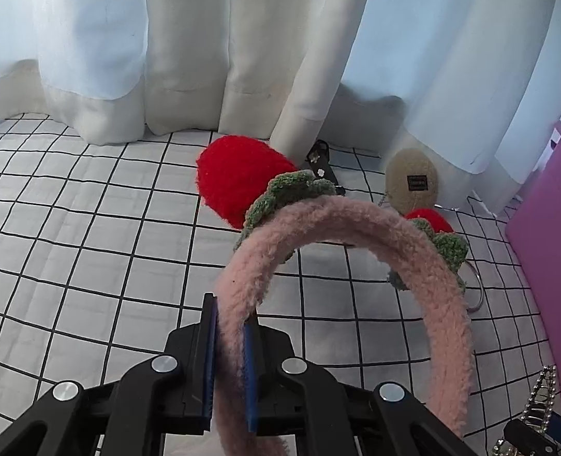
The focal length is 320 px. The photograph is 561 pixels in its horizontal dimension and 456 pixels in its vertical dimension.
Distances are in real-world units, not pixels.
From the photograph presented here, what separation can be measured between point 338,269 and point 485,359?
197 mm

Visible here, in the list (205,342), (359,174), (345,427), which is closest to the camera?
(345,427)

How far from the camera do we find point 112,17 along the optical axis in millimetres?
211

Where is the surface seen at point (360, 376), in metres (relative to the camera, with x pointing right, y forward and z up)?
(0.067, 0.227, -0.116)

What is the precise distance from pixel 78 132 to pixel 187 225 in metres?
0.199

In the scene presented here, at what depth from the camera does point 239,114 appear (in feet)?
1.143

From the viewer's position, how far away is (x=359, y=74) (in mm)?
340

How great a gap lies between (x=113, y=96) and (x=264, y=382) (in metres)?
0.310

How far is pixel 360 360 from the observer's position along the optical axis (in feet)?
0.774

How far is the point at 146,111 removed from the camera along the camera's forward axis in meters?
0.320

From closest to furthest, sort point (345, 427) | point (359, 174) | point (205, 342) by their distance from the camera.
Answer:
1. point (345, 427)
2. point (205, 342)
3. point (359, 174)

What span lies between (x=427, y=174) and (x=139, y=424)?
352mm

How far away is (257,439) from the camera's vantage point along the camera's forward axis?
89 millimetres

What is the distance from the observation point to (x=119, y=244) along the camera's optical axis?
247mm

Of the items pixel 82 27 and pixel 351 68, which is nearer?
pixel 82 27

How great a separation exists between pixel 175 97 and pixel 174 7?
0.351ft

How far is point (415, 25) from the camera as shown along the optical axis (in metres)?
0.284

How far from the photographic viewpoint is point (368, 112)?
0.381m

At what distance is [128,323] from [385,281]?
0.755 feet

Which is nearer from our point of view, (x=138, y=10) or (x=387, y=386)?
(x=387, y=386)

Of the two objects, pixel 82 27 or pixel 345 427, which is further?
pixel 82 27

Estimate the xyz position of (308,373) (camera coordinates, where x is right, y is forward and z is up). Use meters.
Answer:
(0.008, 0.078, -0.038)

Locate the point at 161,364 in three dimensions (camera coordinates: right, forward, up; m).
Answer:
(-0.030, 0.074, -0.037)
